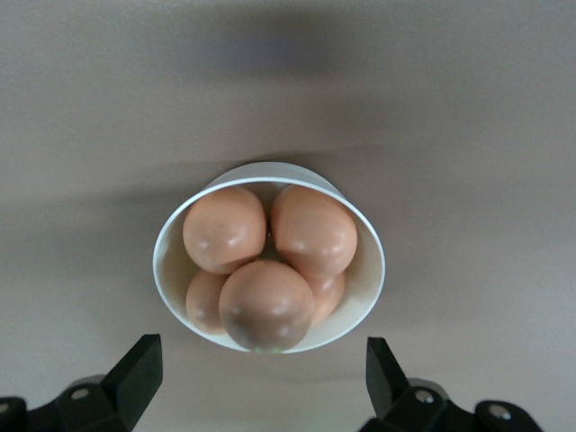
topmost egg pixel ... (x=266, y=304)
